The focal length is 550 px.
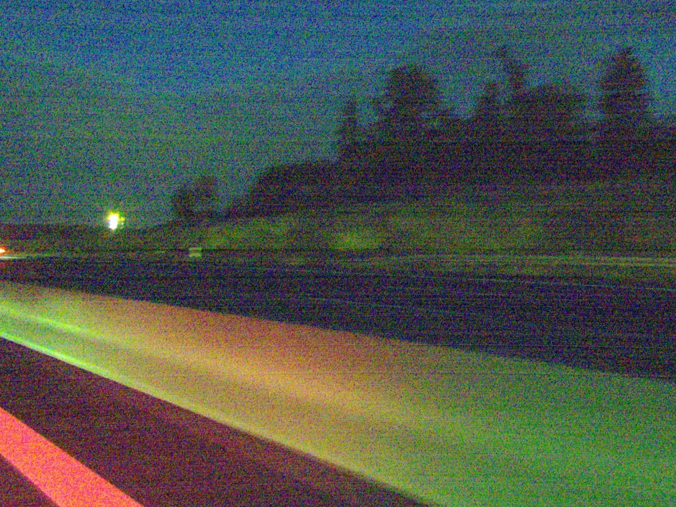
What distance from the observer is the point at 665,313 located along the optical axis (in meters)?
10.3

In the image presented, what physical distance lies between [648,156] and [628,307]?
114ft

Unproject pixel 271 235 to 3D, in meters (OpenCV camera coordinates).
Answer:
(-5.27, -1.47, 45.33)

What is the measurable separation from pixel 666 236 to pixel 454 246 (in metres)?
11.0

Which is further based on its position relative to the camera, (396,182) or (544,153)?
(396,182)

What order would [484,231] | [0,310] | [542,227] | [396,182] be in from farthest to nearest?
1. [396,182]
2. [484,231]
3. [542,227]
4. [0,310]

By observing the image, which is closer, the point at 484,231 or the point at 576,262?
the point at 576,262

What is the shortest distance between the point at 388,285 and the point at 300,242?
23.1 meters

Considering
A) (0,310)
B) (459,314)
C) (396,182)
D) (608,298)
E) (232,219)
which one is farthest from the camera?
(232,219)

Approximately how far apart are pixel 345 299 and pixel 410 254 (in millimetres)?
17849

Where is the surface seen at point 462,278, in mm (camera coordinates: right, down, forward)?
(4659, 918, 20174)

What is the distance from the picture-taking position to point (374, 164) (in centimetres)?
5981

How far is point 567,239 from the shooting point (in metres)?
25.7

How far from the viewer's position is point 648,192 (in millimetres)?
25749

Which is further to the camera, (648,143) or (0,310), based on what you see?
(648,143)

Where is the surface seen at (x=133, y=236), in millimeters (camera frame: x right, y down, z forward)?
(-22990, -2007, 65801)

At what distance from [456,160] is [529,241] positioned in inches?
1040

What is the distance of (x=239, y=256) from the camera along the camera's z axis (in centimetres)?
4367

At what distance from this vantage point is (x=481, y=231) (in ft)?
98.4

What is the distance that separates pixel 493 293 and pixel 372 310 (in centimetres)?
451

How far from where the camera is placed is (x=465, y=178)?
5072 cm

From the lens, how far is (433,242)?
3144 cm

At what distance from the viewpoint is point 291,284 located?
2022 cm
